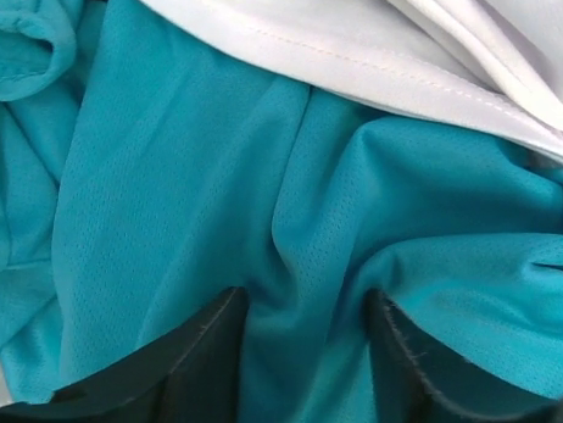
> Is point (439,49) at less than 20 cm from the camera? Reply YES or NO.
YES
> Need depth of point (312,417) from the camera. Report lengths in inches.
5.2 in
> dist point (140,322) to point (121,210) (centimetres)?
3.3 cm
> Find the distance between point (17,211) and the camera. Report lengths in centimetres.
15.2 cm
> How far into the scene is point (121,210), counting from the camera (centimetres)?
14.3 cm
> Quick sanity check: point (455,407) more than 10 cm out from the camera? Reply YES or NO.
NO
